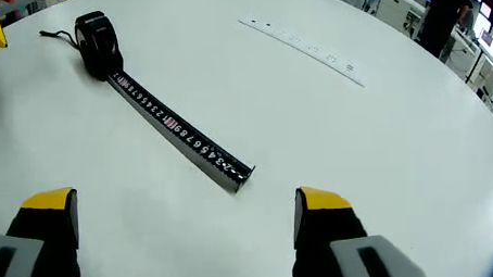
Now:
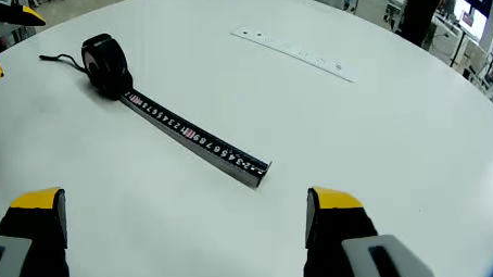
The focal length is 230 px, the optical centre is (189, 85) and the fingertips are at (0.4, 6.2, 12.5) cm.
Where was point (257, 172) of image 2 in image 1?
[237, 175]
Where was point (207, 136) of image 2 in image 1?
[189, 128]
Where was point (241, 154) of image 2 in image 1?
[223, 153]
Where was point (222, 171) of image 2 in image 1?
[200, 169]
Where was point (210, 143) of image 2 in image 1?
[191, 137]
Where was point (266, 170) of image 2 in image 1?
[248, 174]
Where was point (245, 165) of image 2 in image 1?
[226, 166]
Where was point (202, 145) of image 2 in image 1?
[182, 137]
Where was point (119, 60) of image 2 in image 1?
[110, 39]
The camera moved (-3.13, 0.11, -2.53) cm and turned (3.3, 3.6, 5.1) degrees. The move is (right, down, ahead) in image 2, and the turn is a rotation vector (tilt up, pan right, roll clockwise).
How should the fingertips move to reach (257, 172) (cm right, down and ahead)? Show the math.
Match in image 1: (237, 175)
Lens distortion: too large to triangulate
Depth ≈ 22.2 cm
Right of the camera ≈ 7.1 cm
Down from the camera ≈ 9.1 cm
Offset = (right, down, depth) − fingertips = (7.1, 9.1, 22.2) − (0.4, 6.2, 12.5) = (6.7, 2.9, 9.7) cm
Between the fingers? no
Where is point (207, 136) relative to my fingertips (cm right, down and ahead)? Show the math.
Match in image 1: (189, 128)
Lens distortion: small
Corrected for the turn = (189, 128) rotated by (-3.3, -3.6, -5.1) degrees = (179, 142)
Shift in x = 179 − 207 = -28 px
Pixels from centre = 179 − 189 = -10 px
Depth = (focal length × move right − pixels from centre × move ahead) / shift = (230 × (-3.13) − (-10) × (-2.53)) / (-28) = (-719.9 − 25.3) / (-28) = -745.2 / (-28) = 26.6 cm
Right of the camera ≈ 2.2 cm
Down from the camera ≈ 6.0 cm
Offset = (right, down, depth) − fingertips = (2.2, 6.0, 26.6) − (0.4, 6.2, 12.5) = (1.8, -0.2, 14.1) cm
Between the fingers? no
